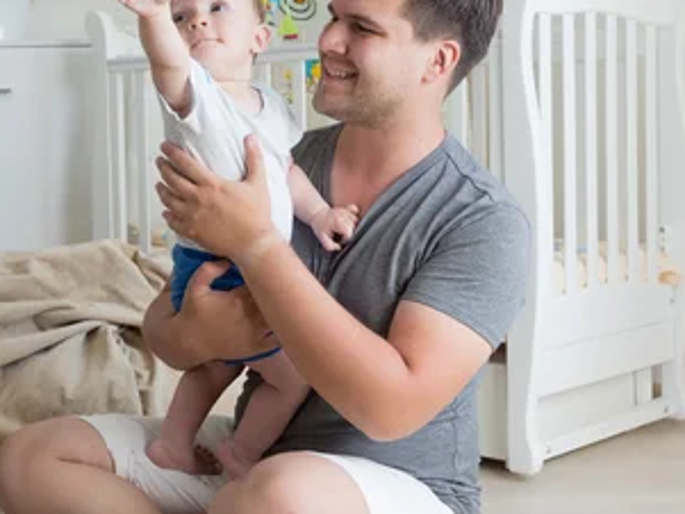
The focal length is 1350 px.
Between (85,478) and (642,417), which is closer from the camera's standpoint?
(85,478)

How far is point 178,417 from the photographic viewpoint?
1621 millimetres

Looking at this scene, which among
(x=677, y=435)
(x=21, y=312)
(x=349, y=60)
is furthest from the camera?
(x=677, y=435)

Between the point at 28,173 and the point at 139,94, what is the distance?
0.49m

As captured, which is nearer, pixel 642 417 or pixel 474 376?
pixel 474 376

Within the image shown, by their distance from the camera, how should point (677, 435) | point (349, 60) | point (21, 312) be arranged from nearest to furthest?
point (349, 60) → point (21, 312) → point (677, 435)

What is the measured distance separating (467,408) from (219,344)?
0.33 m

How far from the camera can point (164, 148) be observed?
133 centimetres

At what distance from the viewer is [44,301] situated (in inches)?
87.7

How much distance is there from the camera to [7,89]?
11.2 ft

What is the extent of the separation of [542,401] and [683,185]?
630mm

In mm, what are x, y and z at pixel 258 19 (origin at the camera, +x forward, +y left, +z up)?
(1414, 89, 252)

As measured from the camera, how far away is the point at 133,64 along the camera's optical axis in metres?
3.17

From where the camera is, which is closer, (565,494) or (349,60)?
(349,60)

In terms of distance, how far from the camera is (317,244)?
1.52m

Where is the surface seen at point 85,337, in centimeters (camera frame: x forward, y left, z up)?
(219, 42, -13)

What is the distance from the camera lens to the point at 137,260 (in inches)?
95.8

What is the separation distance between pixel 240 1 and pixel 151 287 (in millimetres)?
1042

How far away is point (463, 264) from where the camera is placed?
138 centimetres

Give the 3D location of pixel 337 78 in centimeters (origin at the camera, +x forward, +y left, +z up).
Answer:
(140, 0, 19)

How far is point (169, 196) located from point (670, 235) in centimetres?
177

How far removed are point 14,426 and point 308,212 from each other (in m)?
0.82

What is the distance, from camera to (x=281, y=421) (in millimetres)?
1556
